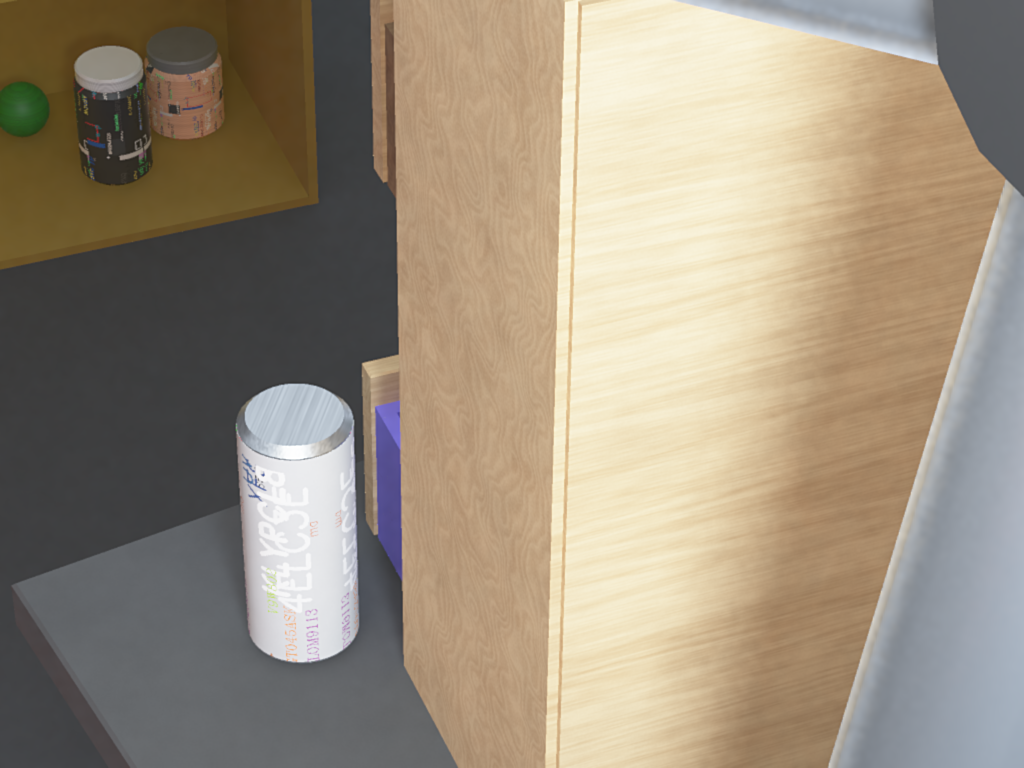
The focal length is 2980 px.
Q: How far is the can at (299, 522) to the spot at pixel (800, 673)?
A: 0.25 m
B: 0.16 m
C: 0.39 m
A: A
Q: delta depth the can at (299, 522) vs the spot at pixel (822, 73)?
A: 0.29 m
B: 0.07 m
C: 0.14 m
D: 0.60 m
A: A
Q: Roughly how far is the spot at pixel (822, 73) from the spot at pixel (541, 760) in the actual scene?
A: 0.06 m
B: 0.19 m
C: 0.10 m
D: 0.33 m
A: D
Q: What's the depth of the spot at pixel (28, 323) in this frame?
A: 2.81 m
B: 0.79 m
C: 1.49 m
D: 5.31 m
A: A
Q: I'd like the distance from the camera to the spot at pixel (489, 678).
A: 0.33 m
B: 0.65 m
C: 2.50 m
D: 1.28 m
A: D
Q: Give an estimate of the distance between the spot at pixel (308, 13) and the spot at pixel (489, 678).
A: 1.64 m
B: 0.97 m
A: A
